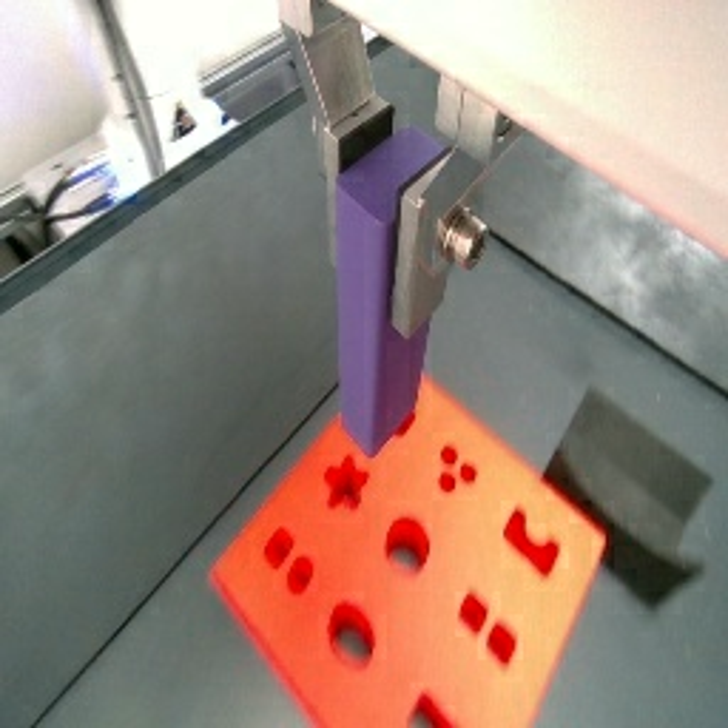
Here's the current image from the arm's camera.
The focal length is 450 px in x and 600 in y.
Find the distance between the board at (399, 584) and the camera. -> It's roughly 34.8 centimeters from the lens.
Who's closer to the camera, the surface at (385, 447) or the surface at (462, 393)? -> The surface at (385, 447) is nearer the lens.
Range to the surface at (66, 274)? -> Close to 35.3 centimeters.
What distance is the surface at (607, 248) from the camera at? -> Somewhere near 54.0 centimeters.
What's the depth to the surface at (69, 254)? -> It's about 35.8 centimeters away.
